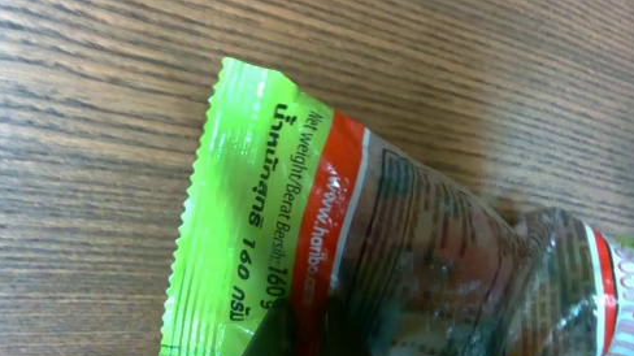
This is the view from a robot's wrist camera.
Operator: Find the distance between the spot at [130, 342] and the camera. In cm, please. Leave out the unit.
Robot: 9.7
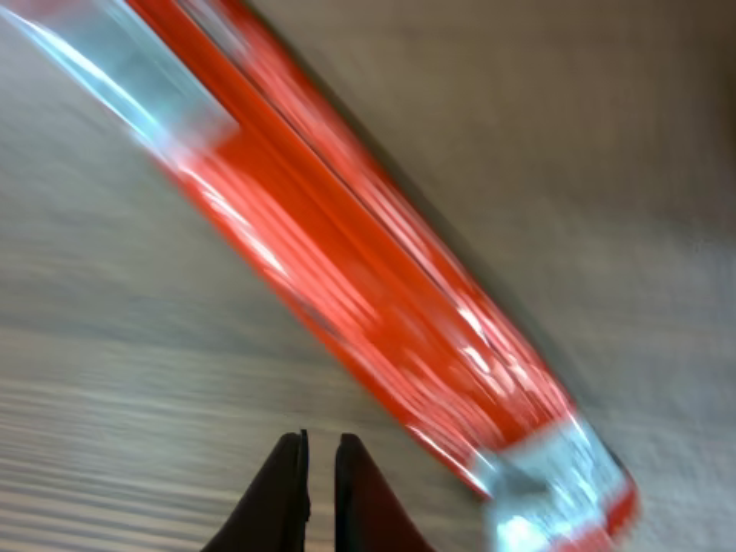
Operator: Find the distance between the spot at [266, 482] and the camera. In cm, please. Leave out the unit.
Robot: 7.0
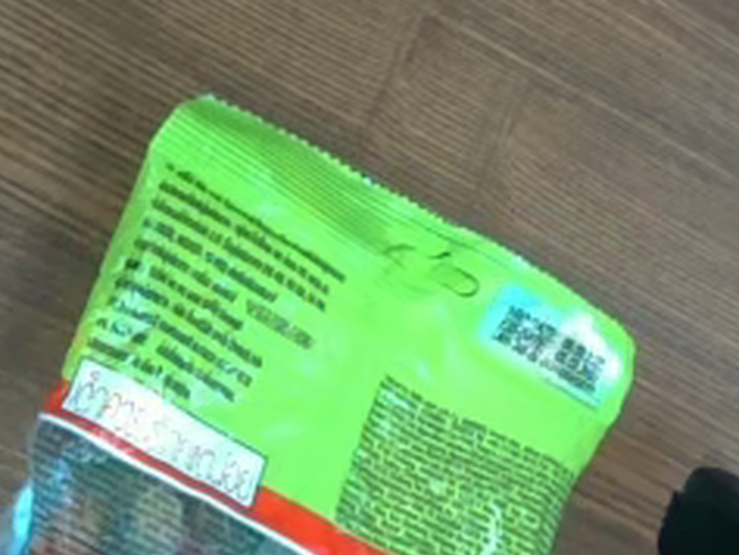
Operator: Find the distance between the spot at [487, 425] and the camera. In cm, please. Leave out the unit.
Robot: 26.3
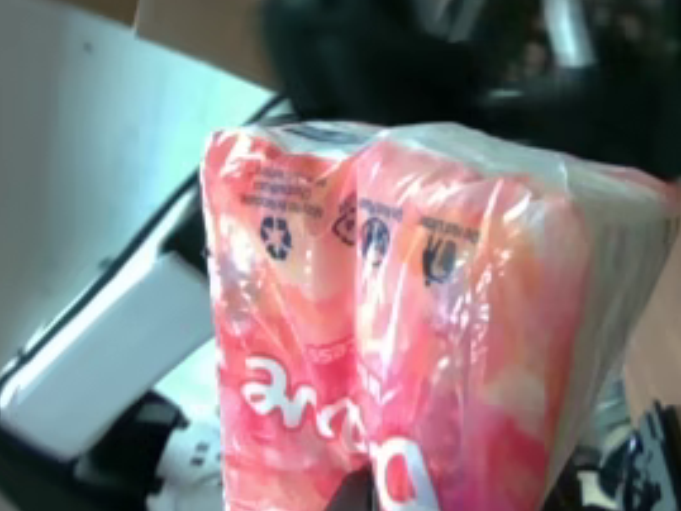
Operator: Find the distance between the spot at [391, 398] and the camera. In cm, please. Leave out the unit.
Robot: 8.0
